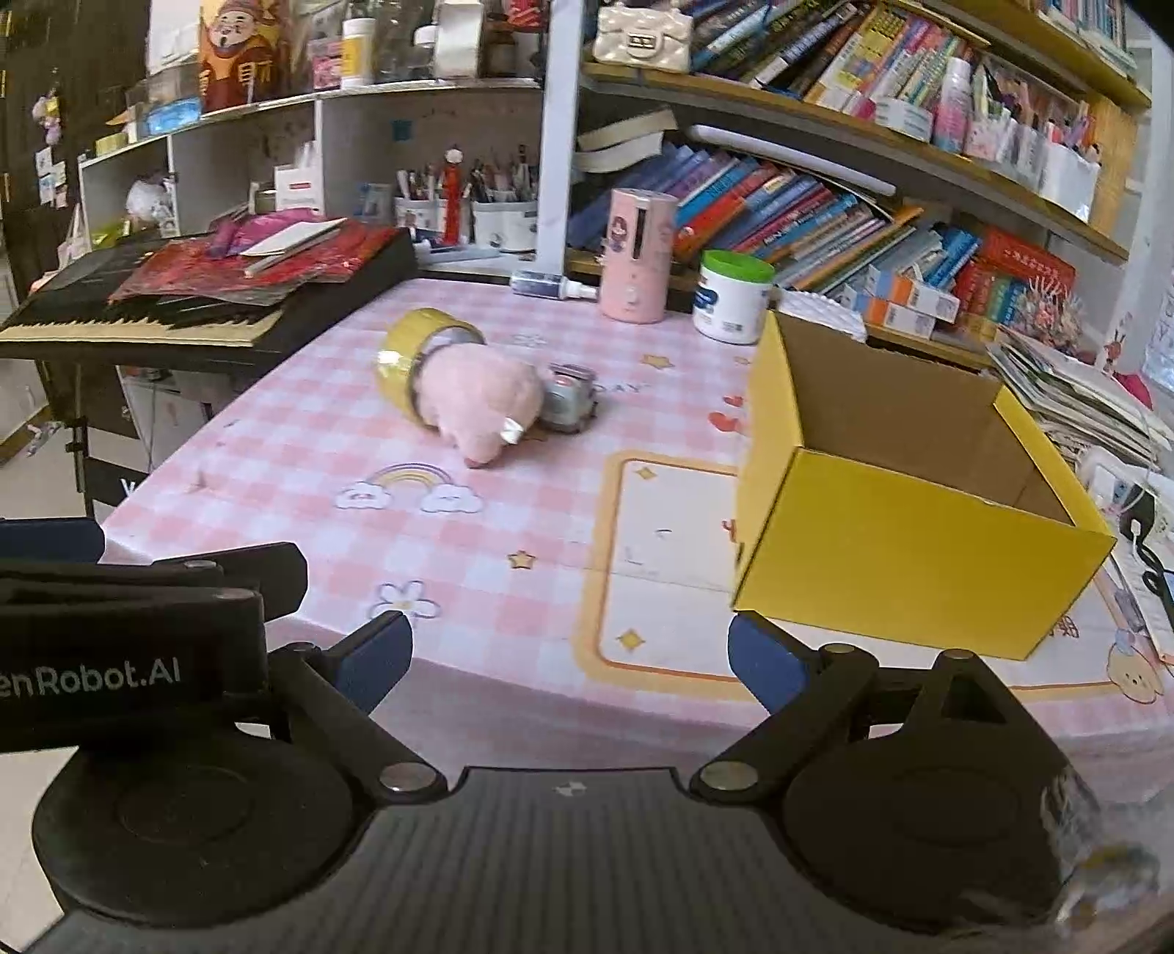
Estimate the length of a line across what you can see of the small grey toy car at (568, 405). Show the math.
True span ≈ 5.9 cm
Opposite edges: (563, 432), (576, 366)
Span in the image = √((576 − 563)² + (432 − 366)²) = 67 px
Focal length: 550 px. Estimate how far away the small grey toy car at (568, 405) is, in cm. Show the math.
Depth = focal length × true span ÷ span in the image = 550 × 5.9 ÷ 67 = 48.4 cm
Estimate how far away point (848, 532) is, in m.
0.26
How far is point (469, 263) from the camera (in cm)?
85.3
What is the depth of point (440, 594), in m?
0.32
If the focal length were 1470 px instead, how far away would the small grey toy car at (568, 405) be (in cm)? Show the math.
Depth = focal length × true span ÷ span in the image = 1470 × 5.9 ÷ 67 = 129.4 cm
